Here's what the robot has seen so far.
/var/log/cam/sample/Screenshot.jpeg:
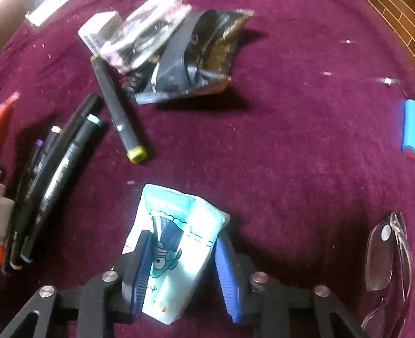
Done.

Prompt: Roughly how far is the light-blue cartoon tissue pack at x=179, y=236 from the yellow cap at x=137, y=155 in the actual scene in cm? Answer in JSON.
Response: {"result_cm": 7.2}

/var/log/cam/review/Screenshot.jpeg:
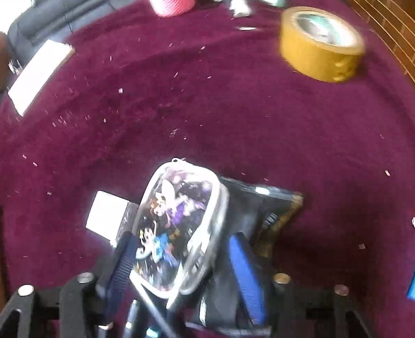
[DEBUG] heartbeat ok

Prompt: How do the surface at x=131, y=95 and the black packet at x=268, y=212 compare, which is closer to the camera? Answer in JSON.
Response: {"result": "black packet at x=268, y=212"}

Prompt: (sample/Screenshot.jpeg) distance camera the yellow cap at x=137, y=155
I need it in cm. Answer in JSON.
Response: {"result_cm": 14.9}

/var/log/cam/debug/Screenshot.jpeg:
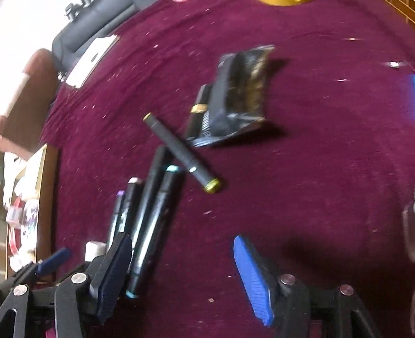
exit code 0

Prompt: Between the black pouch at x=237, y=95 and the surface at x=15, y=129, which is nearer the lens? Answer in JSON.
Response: {"result": "black pouch at x=237, y=95"}

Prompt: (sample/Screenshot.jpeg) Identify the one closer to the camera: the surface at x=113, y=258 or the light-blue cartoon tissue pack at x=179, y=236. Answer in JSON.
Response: {"result": "light-blue cartoon tissue pack at x=179, y=236"}

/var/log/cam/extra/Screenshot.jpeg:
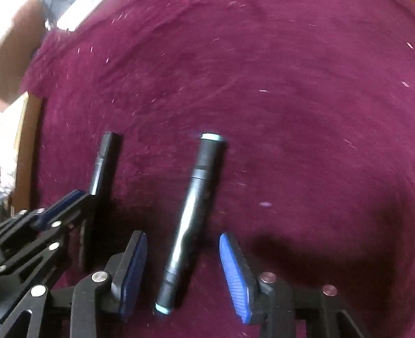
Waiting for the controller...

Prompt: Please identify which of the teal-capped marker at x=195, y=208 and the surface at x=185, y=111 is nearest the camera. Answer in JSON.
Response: {"result": "teal-capped marker at x=195, y=208"}

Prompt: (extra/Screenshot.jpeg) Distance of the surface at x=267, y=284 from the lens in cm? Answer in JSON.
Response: {"result_cm": 7.4}

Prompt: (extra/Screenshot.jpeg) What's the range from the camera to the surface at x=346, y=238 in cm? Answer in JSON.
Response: {"result_cm": 12.7}

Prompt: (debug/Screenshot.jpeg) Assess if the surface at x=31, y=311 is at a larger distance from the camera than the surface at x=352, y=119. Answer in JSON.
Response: {"result": false}

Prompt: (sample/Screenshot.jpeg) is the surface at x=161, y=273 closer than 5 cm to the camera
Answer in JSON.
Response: {"result": false}

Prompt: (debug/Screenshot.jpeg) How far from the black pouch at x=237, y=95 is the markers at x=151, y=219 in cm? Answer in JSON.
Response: {"result_cm": 14.9}

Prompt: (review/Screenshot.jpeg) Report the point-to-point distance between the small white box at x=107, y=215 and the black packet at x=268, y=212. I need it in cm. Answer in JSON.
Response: {"result_cm": 12.7}

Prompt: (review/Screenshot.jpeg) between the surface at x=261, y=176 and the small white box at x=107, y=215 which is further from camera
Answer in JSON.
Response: {"result": "surface at x=261, y=176"}

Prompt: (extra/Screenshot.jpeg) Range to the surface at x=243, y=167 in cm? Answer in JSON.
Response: {"result_cm": 16.4}

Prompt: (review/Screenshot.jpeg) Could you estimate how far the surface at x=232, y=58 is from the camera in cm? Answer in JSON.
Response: {"result_cm": 25.0}

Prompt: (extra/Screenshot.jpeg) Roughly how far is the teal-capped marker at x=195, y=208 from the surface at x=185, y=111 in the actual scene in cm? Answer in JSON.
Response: {"result_cm": 9.2}

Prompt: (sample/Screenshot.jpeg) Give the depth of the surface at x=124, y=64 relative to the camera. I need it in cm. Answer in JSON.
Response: {"result_cm": 16.3}

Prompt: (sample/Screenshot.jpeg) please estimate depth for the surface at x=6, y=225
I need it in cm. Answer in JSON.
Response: {"result_cm": 13.5}

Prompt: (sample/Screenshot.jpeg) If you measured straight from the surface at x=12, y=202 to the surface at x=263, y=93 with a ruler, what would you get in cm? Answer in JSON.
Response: {"result_cm": 26.3}

